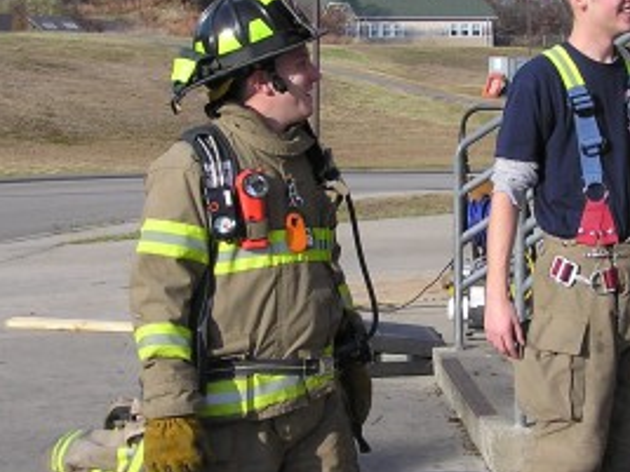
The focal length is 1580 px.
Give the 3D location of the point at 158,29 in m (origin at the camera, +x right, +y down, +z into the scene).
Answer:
(-7.70, -10.22, 78.47)

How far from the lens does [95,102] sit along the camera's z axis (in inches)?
1898

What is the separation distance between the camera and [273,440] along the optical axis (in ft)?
13.8

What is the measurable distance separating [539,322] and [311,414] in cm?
73

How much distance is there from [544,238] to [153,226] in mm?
1199

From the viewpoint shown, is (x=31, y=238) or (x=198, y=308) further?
(x=31, y=238)

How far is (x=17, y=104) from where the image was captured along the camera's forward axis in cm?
4609

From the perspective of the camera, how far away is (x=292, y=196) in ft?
13.9

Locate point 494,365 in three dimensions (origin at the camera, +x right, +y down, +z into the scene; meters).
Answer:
(0.87, 0.62, 7.56)

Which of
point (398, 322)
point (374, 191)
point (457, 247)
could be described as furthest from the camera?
point (374, 191)

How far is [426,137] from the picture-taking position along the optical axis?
46094 mm

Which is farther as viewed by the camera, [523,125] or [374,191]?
[374,191]

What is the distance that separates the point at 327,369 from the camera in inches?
169

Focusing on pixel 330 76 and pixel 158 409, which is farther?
pixel 330 76

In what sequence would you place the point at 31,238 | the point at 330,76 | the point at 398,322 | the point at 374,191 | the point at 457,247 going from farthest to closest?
the point at 330,76
the point at 374,191
the point at 31,238
the point at 398,322
the point at 457,247

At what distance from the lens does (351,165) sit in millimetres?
36599

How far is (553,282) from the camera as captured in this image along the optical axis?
175 inches

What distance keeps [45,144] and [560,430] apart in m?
38.0

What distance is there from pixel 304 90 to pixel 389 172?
93.4 feet

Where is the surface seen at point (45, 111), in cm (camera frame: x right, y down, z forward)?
(-770, -358, 4576)

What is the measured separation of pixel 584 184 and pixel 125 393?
448 cm

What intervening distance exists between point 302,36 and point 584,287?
106 centimetres

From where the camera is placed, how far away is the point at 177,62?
14.5 ft
